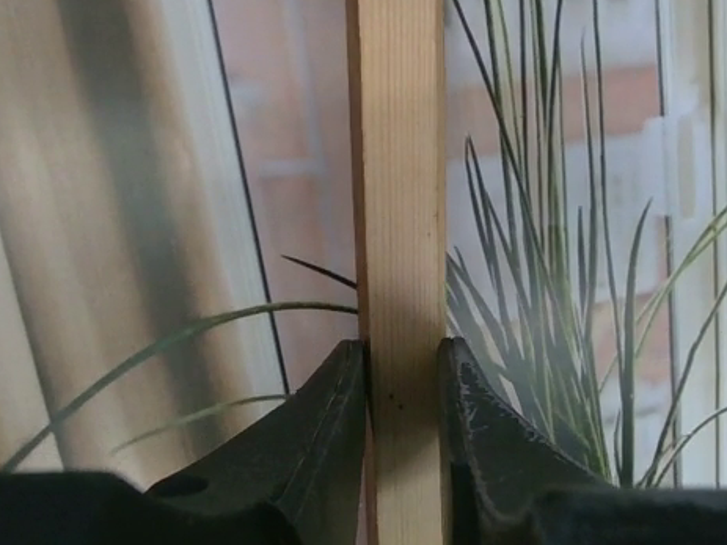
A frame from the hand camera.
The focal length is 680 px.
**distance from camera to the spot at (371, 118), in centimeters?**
About 13.0 centimeters.

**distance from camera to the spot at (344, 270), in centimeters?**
About 15.7 centimeters.

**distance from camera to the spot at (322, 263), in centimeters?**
About 15.6 centimeters.

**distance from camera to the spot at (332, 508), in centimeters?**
About 9.5 centimeters.

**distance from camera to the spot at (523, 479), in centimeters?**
About 7.3 centimeters.

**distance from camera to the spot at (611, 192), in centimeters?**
About 15.8 centimeters.

